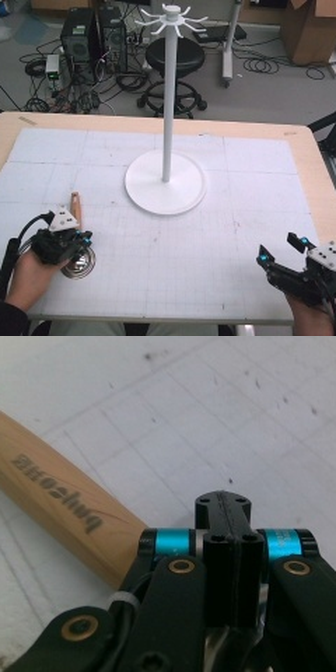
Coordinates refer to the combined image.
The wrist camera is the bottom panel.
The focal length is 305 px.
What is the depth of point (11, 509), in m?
0.127
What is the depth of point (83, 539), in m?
0.103
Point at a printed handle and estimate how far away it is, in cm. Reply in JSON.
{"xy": [44, 486], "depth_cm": 10.7}
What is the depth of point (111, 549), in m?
0.089
